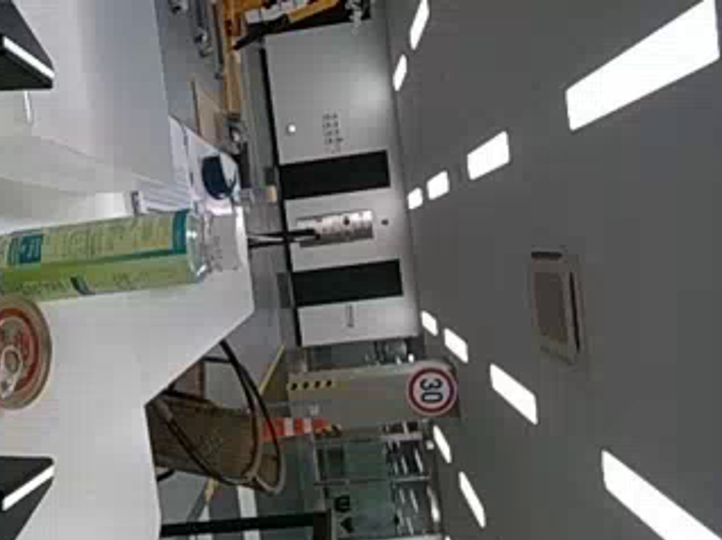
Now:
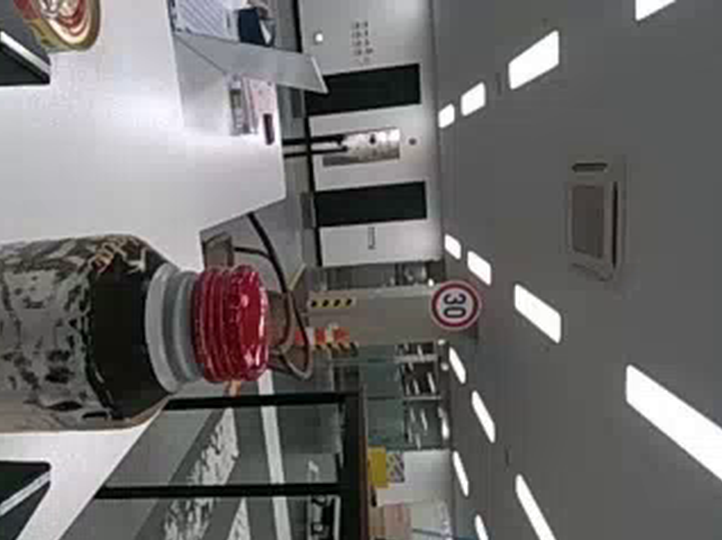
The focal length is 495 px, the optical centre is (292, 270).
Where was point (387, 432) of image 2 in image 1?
[377, 517]
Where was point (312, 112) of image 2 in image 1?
[289, 196]
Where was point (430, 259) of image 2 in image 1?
[409, 336]
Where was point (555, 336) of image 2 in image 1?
[532, 418]
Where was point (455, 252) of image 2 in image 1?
[432, 329]
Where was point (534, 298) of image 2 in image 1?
[509, 378]
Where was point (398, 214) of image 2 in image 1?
[375, 292]
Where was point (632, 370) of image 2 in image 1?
[606, 455]
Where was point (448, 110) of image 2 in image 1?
[416, 193]
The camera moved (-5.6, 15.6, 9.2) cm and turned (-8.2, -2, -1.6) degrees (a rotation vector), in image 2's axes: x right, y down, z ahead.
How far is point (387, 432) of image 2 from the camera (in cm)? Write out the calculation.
In image 1: (377, 517)
Lens distortion: small
Corrected for the turn = (377, 517) rotated by (8.2, 2, 1.6) degrees = (384, 437)
Shift in y = 437 - 432 = 5 px, too small to triangulate
Depth ≈ 799.4 cm
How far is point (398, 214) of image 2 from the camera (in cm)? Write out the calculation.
In image 1: (375, 292)
Lens distortion: small
Corrected for the turn = (375, 292) rotated by (8.2, 2, 1.6) degrees = (394, 223)
Shift in y = 223 - 214 = 9 px, too small to triangulate
Depth ≈ 793.9 cm
